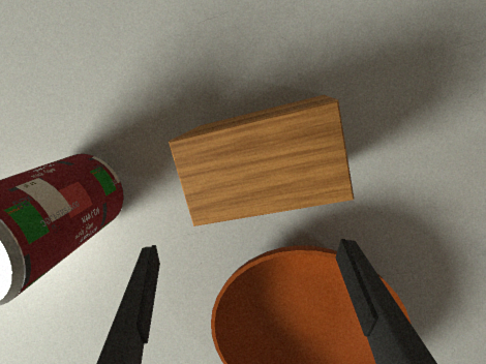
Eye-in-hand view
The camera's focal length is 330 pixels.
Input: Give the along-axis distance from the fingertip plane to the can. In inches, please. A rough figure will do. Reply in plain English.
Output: Close to 2 inches.
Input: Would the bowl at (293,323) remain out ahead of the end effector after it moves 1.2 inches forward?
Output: yes
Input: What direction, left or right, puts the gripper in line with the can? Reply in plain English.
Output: Left, I think.
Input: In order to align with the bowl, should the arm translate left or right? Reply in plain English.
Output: Going by the photo, right.
